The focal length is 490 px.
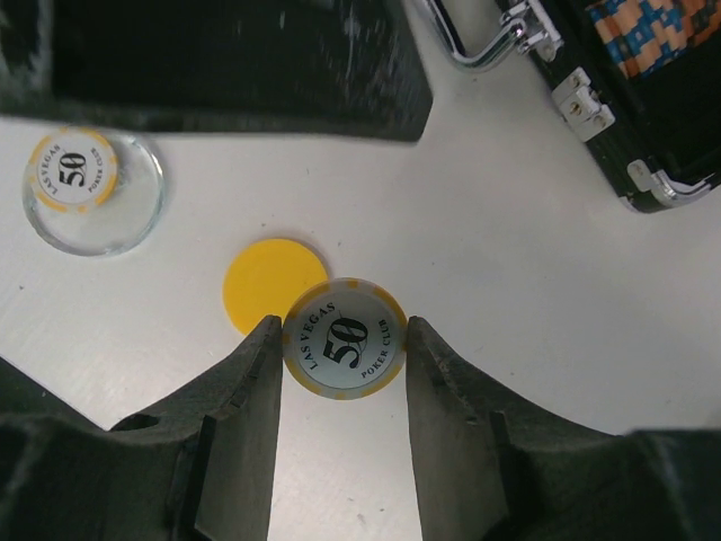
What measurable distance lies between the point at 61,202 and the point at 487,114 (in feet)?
0.677

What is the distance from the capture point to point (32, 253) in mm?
227

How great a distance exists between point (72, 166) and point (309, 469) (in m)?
0.178

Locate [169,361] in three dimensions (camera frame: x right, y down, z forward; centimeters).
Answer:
(-9.0, 4.3, 22.8)

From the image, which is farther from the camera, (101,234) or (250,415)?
(101,234)

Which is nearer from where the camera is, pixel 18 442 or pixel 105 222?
pixel 18 442

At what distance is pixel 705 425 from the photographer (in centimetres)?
23.9

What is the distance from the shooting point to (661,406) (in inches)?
9.37

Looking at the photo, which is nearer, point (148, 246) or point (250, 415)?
point (250, 415)

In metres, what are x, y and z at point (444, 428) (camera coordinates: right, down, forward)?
(0.014, 0.027, 0.082)

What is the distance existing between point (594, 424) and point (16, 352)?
27.9cm

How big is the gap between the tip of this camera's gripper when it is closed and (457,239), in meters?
0.107

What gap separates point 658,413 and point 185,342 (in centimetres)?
23.2

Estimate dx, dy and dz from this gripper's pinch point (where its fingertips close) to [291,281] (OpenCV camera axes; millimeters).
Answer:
(-29, -12, 80)

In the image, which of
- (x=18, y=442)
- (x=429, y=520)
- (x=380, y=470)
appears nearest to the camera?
(x=18, y=442)

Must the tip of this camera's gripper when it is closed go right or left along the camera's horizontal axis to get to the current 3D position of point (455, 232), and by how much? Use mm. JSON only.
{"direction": "right", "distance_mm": 50}

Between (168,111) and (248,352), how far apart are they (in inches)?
2.28

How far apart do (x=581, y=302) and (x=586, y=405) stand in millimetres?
50

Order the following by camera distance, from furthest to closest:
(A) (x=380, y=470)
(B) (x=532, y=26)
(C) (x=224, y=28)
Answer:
(A) (x=380, y=470), (B) (x=532, y=26), (C) (x=224, y=28)

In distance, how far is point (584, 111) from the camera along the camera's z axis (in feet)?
0.682

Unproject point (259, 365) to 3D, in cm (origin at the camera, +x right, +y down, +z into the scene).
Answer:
(-2.1, 2.0, 10.0)

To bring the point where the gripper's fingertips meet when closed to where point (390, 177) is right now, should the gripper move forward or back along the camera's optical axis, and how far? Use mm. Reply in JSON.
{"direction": "forward", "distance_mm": 89}

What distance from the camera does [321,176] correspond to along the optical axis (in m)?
0.236

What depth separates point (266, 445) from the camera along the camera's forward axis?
0.099m

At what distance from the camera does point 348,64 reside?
9.1 cm

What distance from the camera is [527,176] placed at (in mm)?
241

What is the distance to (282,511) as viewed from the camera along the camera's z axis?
226 mm
